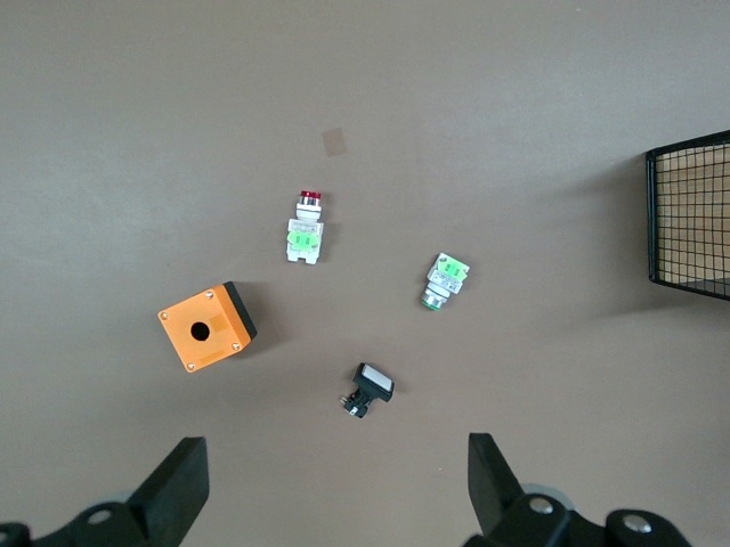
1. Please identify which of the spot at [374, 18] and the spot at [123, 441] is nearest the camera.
The spot at [374, 18]
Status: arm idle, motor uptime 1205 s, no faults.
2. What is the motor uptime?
The motor uptime is 1205 s.
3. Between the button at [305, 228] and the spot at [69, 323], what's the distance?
0.333 meters
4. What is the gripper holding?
The gripper isn't holding or touching anything.
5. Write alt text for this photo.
Several small parts and an orange box lie on a grey surface, with a black mesh basket at the right and dark gripper fingers below.
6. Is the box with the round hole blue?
No, it's orange and black.
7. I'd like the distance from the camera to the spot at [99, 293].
0.550 meters
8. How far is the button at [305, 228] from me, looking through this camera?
0.505 meters
